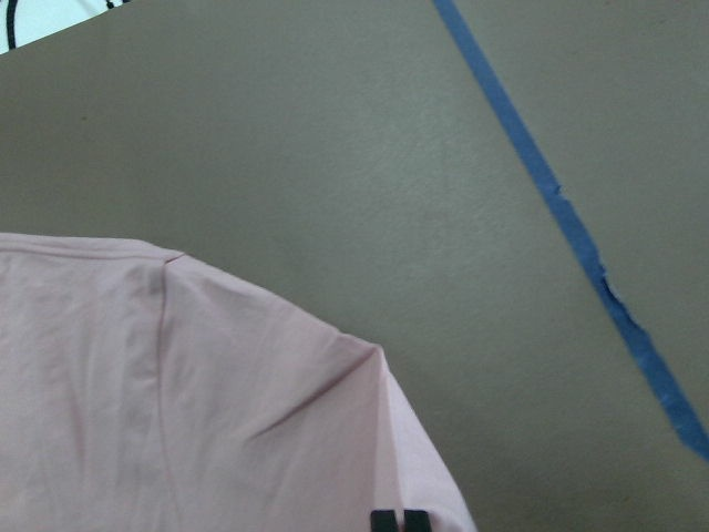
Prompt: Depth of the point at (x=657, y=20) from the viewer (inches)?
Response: 10.3 in

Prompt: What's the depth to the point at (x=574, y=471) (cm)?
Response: 19.3 cm

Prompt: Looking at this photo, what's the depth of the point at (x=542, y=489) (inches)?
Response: 7.6 in

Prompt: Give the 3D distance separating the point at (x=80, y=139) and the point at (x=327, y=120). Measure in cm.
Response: 14.5 cm

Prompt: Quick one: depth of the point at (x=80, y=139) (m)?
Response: 0.294 m

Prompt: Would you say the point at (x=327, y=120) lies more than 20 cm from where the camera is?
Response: Yes

